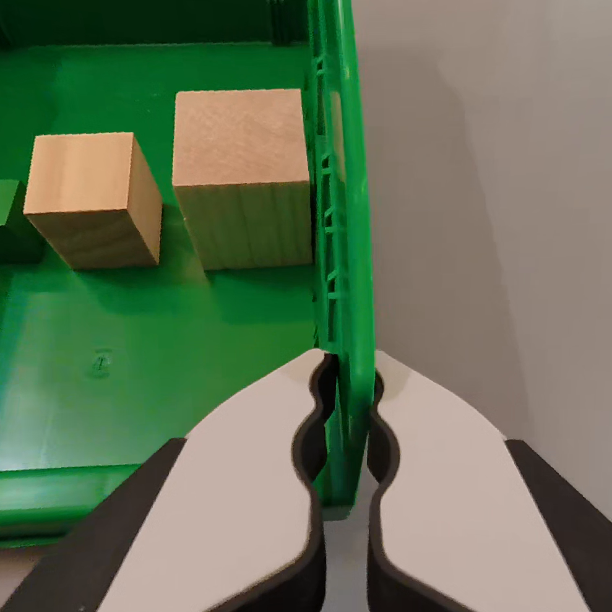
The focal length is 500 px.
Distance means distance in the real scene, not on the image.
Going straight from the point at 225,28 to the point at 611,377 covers 28 cm.
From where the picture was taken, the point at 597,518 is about 7 cm away.
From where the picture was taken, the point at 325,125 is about 18 cm away.
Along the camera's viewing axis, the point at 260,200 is 20 cm out.
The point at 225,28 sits 32 cm from the camera.
